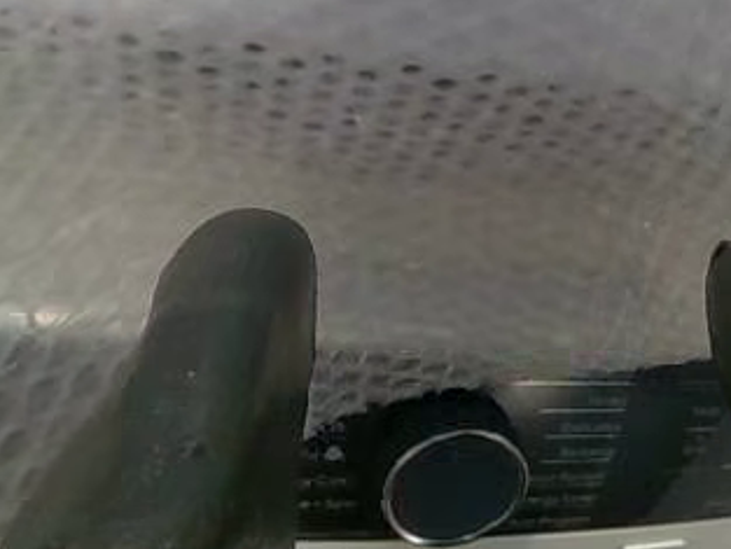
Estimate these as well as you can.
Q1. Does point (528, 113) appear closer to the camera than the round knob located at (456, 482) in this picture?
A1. Yes.

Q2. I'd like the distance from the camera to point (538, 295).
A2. 24.6cm.

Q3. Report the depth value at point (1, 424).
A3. 17.9cm.

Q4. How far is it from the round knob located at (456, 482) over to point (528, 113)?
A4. 16.6cm.

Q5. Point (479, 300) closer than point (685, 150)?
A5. No.

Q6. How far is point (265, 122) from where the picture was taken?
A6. 18.3cm.

